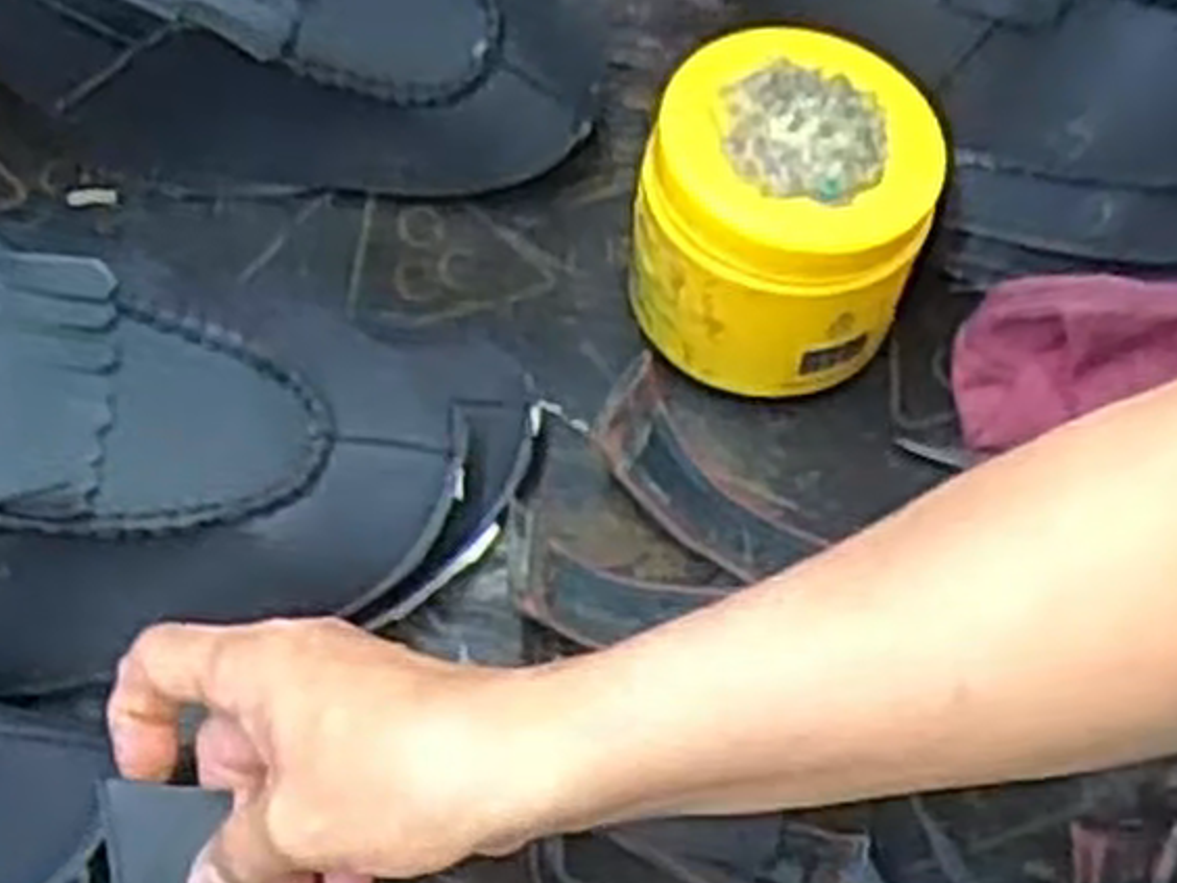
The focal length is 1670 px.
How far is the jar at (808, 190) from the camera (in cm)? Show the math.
Opposite edges: (773, 24), (773, 402)
Real size: about 12.9 cm
Size in pixels = 402 - 24 = 378 px
Depth = focal length * real size / size in pixels = 1670 * 12.9 / 378 = 57.0 cm
